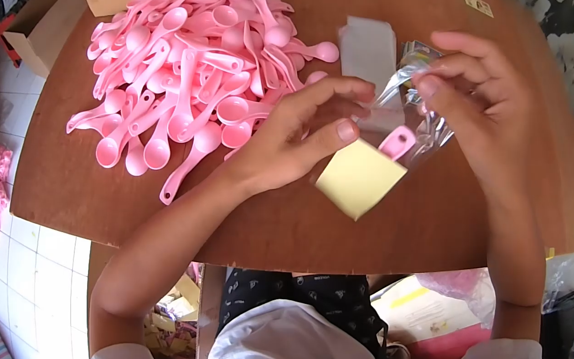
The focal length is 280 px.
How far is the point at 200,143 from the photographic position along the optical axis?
0.325m

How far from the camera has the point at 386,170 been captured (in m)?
0.229

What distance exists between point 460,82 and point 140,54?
0.360 m

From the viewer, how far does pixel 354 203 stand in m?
0.276

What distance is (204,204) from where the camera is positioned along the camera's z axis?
243mm

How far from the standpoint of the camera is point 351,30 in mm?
385

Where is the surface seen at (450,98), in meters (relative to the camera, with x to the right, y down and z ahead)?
(0.108, -0.055, 0.162)

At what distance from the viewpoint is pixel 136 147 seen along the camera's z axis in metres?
0.328

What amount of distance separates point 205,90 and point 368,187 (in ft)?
0.695

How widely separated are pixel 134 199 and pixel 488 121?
37.3 centimetres

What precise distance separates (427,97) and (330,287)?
14.77 inches

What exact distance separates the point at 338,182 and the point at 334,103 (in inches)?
3.09

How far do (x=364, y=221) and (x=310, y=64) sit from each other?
0.230 m

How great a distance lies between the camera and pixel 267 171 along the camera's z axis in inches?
8.98

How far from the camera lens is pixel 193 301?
853 mm

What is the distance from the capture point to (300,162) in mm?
213

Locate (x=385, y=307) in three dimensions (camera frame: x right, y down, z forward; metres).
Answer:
(0.410, 0.554, 1.075)

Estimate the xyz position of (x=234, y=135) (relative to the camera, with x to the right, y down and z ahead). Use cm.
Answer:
(-6.2, -5.1, 32.5)

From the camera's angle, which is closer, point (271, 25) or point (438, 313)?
point (271, 25)
